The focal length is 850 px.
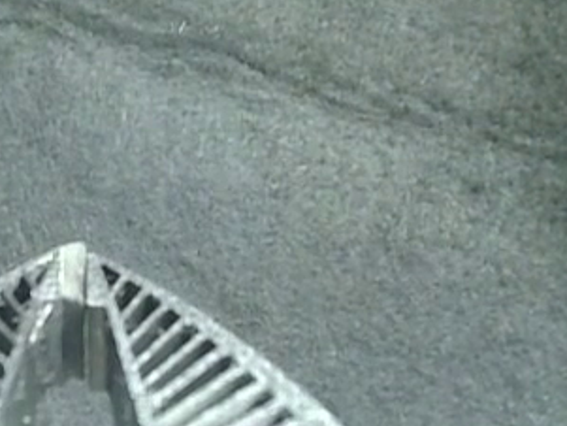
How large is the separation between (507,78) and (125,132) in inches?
3.88

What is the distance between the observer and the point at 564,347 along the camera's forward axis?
198 millimetres

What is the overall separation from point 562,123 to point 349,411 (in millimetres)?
93

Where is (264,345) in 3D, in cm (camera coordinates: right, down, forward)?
(-0.4, 2.8, 18.5)

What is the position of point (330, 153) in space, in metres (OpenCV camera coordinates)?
(0.011, -0.014, 0.209)

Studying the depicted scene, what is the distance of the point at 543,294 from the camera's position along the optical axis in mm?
203

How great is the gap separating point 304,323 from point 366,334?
0.013 m

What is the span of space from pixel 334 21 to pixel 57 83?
0.074 meters

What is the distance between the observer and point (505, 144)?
0.715 ft

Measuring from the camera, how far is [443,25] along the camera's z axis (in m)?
0.231

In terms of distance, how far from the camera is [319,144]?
0.209 meters

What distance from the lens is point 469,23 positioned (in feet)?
0.764

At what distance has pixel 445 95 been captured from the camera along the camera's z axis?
0.727ft

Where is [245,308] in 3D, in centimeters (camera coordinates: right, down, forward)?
(-0.8, 2.1, 18.9)

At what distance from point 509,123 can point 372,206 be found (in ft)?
0.143

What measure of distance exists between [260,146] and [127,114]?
33 millimetres

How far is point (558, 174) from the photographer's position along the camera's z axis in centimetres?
21.7

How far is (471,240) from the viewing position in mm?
205
